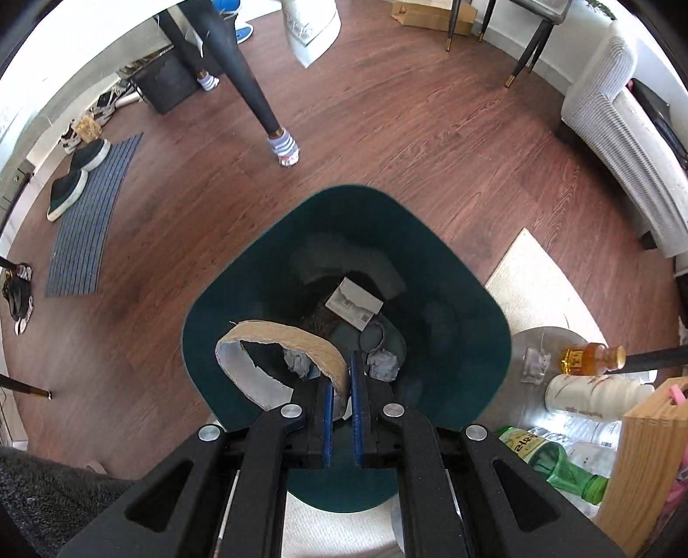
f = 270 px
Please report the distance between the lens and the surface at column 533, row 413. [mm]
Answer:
296
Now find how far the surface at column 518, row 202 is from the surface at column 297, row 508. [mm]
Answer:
838
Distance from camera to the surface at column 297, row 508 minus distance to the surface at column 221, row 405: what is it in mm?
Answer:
186
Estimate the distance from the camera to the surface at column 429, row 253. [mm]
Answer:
227
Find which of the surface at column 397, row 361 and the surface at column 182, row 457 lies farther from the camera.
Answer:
surface at column 397, row 361
